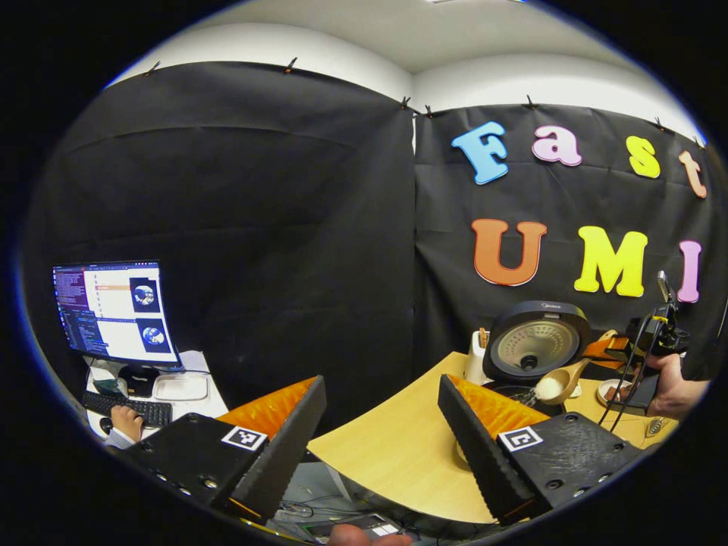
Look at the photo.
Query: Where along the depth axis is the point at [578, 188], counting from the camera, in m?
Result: 0.614 m.
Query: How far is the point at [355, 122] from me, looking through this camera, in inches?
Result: 31.8 in.
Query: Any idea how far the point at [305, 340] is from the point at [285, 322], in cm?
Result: 11.2 cm.
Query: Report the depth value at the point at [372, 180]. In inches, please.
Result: 35.9 in.
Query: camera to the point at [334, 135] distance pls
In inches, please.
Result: 30.3 in.
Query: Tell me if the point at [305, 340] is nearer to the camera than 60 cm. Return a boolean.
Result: False
